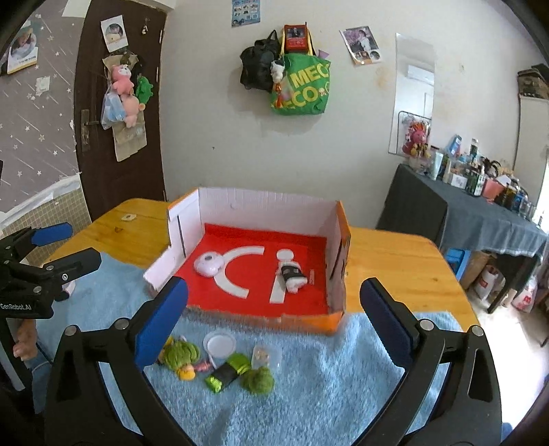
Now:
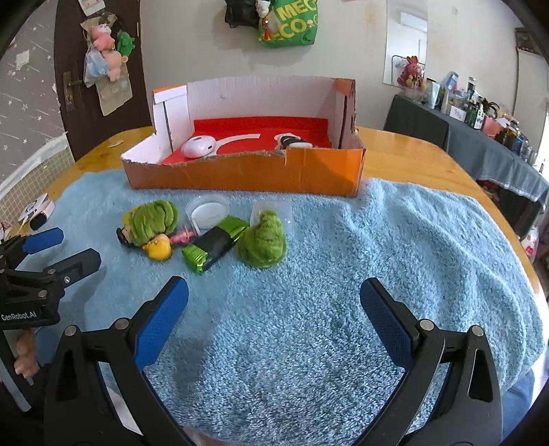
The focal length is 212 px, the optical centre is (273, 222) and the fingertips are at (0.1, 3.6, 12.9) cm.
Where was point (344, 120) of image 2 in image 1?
[337, 260]
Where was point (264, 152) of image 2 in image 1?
[263, 317]
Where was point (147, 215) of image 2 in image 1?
[177, 354]
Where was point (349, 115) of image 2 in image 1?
[342, 259]
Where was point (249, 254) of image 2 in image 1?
[249, 389]
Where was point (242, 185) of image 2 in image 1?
[246, 321]
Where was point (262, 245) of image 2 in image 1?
[258, 387]
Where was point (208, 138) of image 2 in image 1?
[218, 258]
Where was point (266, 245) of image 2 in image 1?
[260, 387]
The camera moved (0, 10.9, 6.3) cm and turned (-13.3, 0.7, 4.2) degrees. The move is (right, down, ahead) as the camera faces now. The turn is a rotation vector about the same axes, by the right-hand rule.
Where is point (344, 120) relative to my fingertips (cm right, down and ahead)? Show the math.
Match in image 1: (337, 260)
Lens distortion: too large to triangulate
Depth by eye ≈ 24.8 cm
Right of the camera ≈ 9.4 cm
Down from the camera ≈ -13.6 cm
From the fingertips = (right, down, depth) − fingertips = (9.4, -13.6, 24.8) − (0.1, 3.6, 12.9) = (9.3, -17.2, 11.9) cm
Between the fingers? no
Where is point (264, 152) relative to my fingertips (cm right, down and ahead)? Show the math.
Match in image 1: (263, 317)
Lens distortion: too large to triangulate
Depth by eye ≈ 16.6 cm
Right of the camera ≈ -0.8 cm
Down from the camera ≈ -5.7 cm
From the fingertips = (right, down, depth) − fingertips = (-0.8, -5.7, 16.6) − (0.1, 3.6, 12.9) = (-0.9, -9.3, 3.7) cm
Between the fingers? no
